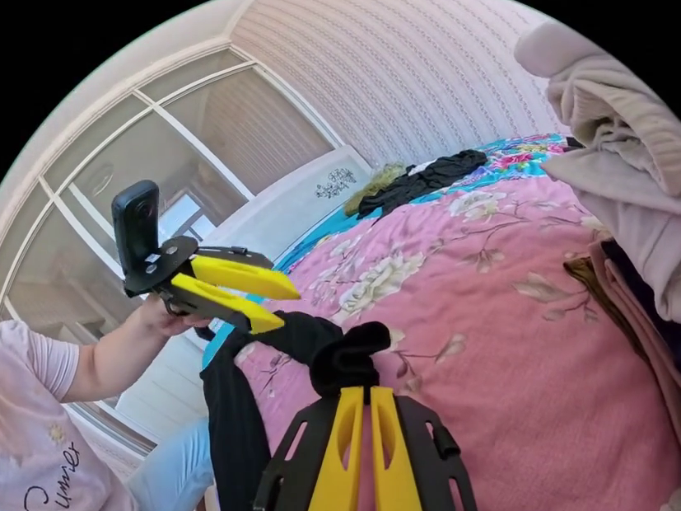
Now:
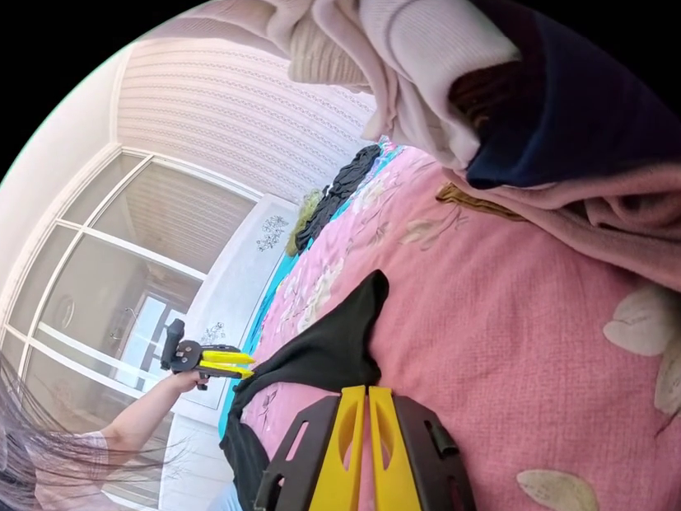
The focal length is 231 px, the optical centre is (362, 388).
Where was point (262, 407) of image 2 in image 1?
[268, 364]
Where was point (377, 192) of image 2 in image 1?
[489, 208]
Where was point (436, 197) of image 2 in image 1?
[565, 263]
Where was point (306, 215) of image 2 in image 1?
[380, 183]
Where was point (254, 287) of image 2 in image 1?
[296, 228]
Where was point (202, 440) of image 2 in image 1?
[183, 358]
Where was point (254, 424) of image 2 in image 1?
[252, 376]
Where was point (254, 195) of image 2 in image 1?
[335, 141]
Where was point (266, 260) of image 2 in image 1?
[318, 207]
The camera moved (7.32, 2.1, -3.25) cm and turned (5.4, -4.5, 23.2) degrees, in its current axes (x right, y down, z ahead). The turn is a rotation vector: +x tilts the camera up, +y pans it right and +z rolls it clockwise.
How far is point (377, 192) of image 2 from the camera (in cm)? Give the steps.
Same point in image 1: (489, 208)
Lens distortion: too large to triangulate
Estimated depth: about 32.7 cm
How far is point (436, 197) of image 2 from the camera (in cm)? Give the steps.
Same point in image 1: (565, 263)
Lens distortion: too large to triangulate
Estimated depth: about 19.0 cm
